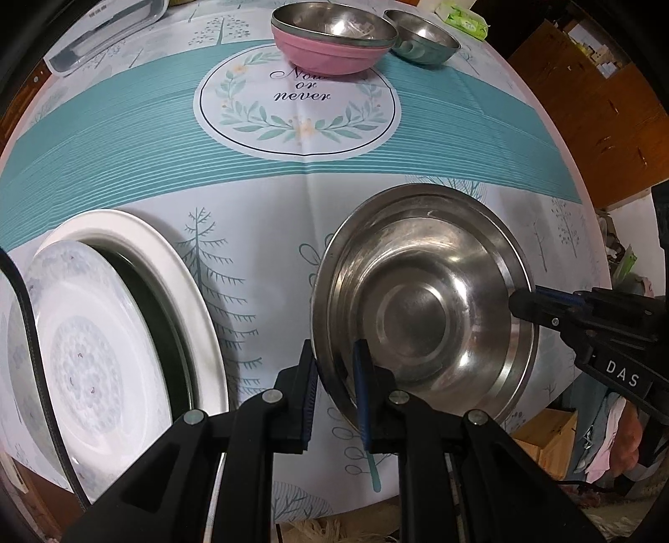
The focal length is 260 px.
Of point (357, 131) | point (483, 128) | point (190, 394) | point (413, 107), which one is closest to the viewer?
point (190, 394)

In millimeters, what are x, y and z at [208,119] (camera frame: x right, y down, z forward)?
(-103, -136, 164)

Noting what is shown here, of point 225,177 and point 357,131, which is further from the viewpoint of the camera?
point 357,131

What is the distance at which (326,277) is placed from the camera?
4.30 inches

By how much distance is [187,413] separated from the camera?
0.066m

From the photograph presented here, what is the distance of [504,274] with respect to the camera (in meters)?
0.145

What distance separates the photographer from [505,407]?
4.71 inches

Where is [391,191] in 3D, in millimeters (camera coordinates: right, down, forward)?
(30, -47, 122)

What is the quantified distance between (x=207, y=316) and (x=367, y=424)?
99 millimetres

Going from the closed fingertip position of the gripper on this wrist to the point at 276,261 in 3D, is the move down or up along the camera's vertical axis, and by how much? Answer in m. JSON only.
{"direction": "up", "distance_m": 0.048}

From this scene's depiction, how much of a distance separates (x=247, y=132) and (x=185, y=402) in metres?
0.192

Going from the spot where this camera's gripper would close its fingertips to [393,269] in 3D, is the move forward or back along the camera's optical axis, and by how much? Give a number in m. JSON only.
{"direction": "forward", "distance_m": 0.027}

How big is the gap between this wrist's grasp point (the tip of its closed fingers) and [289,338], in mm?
32

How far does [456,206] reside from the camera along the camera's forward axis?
0.444ft

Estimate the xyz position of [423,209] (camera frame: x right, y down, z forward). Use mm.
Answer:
(52, -43, 137)

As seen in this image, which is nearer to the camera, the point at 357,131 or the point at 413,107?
the point at 357,131

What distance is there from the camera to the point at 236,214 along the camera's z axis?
15.6cm

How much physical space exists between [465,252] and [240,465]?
0.167 metres

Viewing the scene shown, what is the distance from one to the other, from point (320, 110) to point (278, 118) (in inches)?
1.49

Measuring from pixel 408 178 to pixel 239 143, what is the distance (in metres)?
0.136

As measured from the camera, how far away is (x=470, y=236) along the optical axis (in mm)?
149

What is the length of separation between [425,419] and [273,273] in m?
0.120

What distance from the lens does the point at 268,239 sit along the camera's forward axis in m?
0.158

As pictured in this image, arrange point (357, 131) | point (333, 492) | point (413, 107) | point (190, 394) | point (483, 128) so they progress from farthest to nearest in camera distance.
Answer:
point (483, 128) → point (413, 107) → point (357, 131) → point (333, 492) → point (190, 394)

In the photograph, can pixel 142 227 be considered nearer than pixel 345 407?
No

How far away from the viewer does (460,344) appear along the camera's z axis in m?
0.161

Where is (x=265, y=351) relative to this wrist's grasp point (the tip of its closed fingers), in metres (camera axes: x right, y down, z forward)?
(-0.040, 0.006, 0.016)
